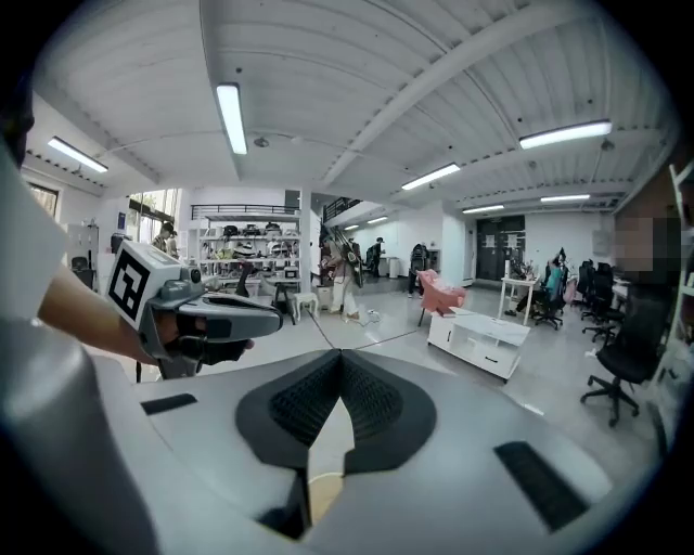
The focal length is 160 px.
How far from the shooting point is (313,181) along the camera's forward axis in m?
3.539

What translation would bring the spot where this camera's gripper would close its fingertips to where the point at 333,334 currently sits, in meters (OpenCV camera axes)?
(-0.132, 0.820, 2.092)

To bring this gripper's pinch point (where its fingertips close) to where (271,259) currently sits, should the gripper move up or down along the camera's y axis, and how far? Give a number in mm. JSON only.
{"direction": "up", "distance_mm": 279}

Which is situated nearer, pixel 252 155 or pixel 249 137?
pixel 249 137

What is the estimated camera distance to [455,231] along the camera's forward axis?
14.865 ft

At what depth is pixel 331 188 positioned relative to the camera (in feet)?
12.437

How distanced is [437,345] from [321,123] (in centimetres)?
320.3

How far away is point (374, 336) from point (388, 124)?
9.016 feet

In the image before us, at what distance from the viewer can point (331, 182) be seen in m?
3.737

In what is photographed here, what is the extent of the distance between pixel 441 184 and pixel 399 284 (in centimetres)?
321.9

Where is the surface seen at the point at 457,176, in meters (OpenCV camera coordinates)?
(2.273, -1.917, 2.622)

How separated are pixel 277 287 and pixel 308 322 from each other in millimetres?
779

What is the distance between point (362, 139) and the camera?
6.417ft

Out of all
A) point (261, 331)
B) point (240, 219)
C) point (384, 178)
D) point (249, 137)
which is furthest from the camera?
point (384, 178)

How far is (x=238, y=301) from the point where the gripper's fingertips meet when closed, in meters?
0.152

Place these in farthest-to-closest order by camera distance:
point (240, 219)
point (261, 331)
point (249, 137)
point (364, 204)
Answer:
point (364, 204)
point (240, 219)
point (249, 137)
point (261, 331)

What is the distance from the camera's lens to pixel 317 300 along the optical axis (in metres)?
2.796

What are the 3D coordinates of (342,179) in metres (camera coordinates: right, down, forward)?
(-0.030, -2.199, 3.599)

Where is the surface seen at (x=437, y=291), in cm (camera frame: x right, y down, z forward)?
(132.8, 27.1, 212.3)

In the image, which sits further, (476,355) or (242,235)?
(242,235)

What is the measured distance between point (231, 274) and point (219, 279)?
349 mm

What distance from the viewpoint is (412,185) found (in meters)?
2.817

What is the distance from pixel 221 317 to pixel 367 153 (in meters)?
3.256

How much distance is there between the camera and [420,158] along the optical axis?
2.491 meters

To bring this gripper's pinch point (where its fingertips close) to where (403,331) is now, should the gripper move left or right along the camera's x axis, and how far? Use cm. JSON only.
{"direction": "right", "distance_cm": 89.6}

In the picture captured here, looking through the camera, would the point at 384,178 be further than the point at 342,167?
Yes

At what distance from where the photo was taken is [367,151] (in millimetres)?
2456
